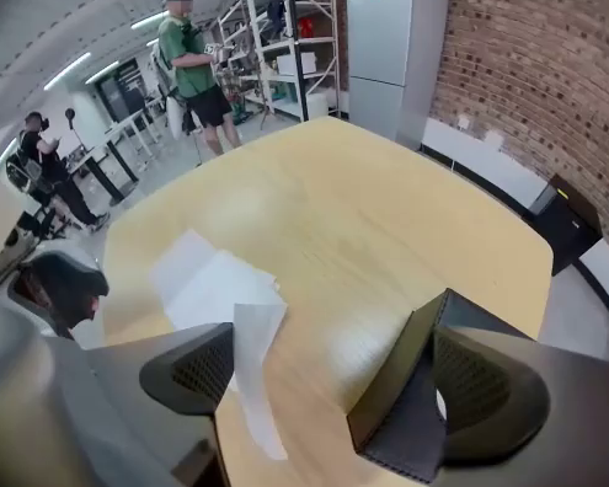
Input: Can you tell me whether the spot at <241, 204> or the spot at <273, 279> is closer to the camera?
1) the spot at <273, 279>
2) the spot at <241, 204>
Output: 1
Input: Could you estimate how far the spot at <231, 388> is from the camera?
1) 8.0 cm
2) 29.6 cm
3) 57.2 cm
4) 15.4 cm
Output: 4
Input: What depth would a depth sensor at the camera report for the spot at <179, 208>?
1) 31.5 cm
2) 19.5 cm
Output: 1
